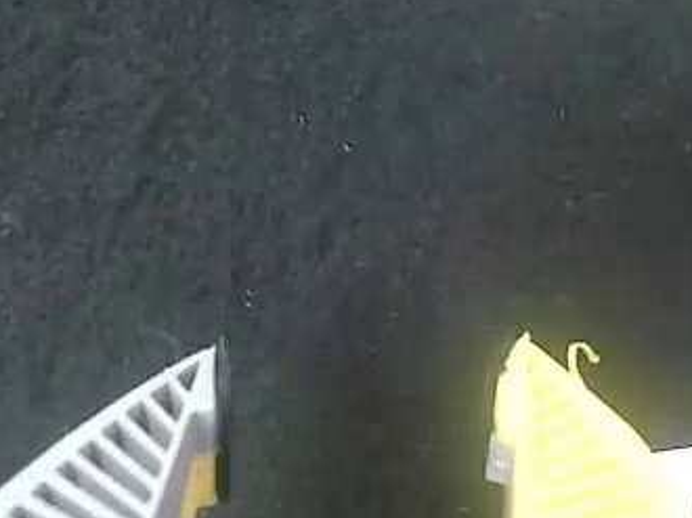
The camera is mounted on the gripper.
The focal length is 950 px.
Find the depth of point (609,504). Round it. Say it as you would aloud. Ten centimetres
Find the depth of point (112,78). Round it. Say it as you would aloud. Eighteen centimetres
Find the depth of point (456,53). Round it. Say it as you would aloud. Nineteen centimetres
Find the depth of point (590,68). Round it. Say it as you would aloud. Nineteen centimetres
Find the depth of point (135,481). Round it. Say it as you would aloud. Ten centimetres
